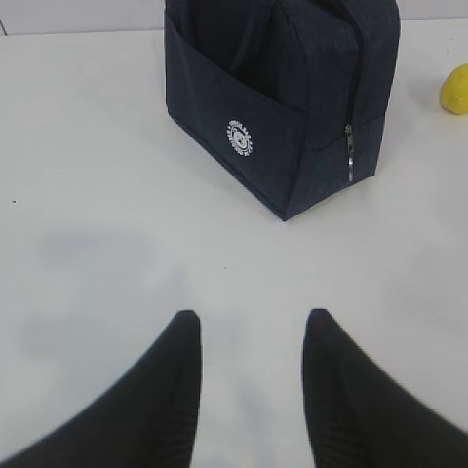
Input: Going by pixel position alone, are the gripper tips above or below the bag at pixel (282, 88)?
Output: below
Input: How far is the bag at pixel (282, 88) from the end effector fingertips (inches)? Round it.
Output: 11
